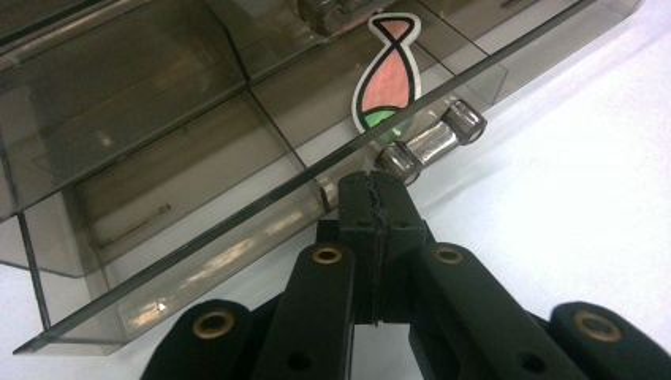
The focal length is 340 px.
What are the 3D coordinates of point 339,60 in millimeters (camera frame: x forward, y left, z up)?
(143, -2, 54)

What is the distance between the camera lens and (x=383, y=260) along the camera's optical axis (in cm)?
7.6

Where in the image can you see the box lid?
[238,214]

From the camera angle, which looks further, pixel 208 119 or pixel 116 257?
pixel 208 119

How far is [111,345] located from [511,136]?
0.140 m

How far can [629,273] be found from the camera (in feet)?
0.330

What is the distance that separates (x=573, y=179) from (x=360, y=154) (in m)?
0.076

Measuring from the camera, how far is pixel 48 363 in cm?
10.5

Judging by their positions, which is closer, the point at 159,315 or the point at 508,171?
the point at 159,315

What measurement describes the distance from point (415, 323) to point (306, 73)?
0.351 feet

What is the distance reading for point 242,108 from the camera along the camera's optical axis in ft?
0.450

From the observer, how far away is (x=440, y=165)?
0.398 ft

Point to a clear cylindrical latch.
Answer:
(431, 138)

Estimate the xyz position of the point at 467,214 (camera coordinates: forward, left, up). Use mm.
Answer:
(113, -43, -8)

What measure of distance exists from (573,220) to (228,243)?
10.5 cm

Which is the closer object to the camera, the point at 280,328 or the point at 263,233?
the point at 280,328

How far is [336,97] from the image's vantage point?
0.136 meters

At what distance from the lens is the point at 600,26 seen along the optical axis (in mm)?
135

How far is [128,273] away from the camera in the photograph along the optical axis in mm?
114
